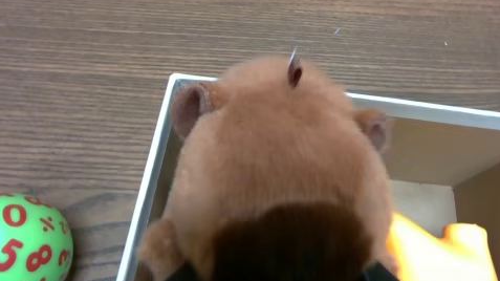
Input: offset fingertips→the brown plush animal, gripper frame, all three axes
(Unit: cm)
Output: 0.1cm to the left, 2.8cm up, 1.6cm back.
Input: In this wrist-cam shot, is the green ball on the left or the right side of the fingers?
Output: Left.
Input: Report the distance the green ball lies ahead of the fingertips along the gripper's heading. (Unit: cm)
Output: 4.8cm.
